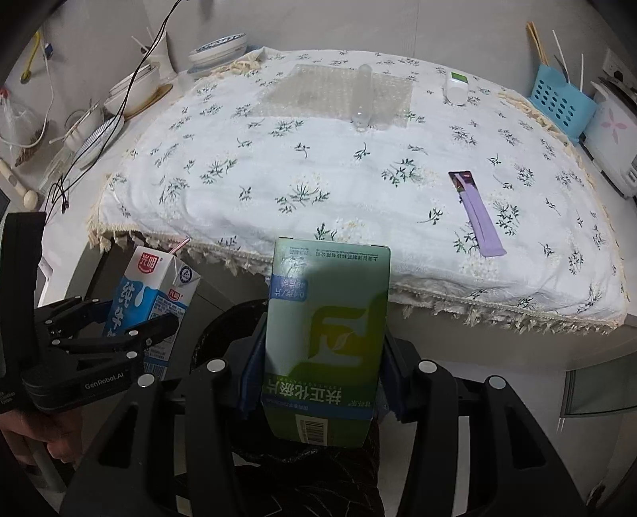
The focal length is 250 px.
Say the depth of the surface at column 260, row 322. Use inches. Depth: 4.0 in.
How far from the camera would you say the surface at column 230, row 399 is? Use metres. It's about 0.064 m away.
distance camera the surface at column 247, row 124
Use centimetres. That's 29.1 cm.
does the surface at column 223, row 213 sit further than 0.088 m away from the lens Yes
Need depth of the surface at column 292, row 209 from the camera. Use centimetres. That's 20.8 cm.
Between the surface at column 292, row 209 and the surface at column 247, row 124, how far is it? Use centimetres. roughly 18.4 cm
